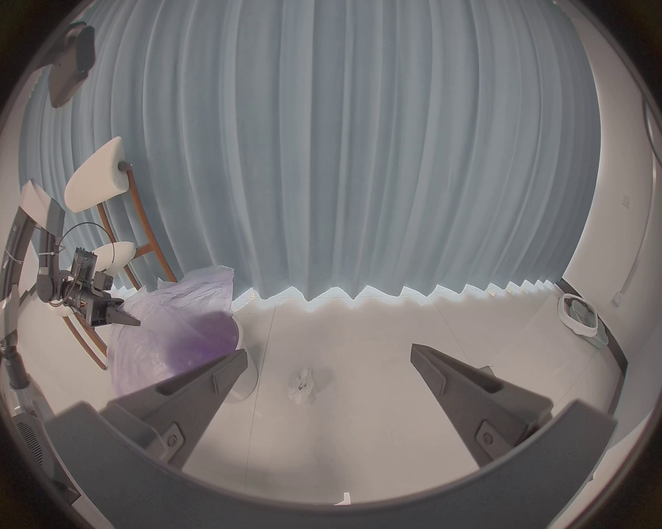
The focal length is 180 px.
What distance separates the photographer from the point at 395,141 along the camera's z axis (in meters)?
0.471

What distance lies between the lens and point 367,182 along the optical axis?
53.4 cm

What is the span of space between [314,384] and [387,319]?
39.1 centimetres

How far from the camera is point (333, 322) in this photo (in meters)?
0.716

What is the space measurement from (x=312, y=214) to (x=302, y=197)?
0.216 feet

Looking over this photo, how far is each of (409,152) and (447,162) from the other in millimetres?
149

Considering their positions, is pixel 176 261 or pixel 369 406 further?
pixel 176 261

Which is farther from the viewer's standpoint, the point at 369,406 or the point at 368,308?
the point at 368,308

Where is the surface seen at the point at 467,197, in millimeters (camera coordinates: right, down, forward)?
(528, -261, 555)

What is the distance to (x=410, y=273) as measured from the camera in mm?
762

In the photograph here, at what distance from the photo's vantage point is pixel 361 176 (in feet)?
1.786

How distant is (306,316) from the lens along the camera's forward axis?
2.450 feet

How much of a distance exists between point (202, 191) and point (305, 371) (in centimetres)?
68.2

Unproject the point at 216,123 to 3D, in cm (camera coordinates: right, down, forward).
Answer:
(-38.9, -48.7, 44.6)

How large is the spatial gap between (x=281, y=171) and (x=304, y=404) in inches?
29.95

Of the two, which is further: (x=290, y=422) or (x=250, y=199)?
(x=250, y=199)

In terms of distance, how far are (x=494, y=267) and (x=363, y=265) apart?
714 millimetres

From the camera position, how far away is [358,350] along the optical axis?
60.8cm

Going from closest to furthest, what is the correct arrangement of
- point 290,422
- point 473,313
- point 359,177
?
point 290,422, point 359,177, point 473,313

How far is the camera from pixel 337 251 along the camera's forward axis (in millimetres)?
755

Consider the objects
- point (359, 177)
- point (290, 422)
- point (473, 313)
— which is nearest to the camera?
point (290, 422)

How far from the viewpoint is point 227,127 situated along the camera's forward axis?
0.443 metres

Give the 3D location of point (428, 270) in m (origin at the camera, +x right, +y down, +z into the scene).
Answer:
(0.446, 0.024, 0.748)
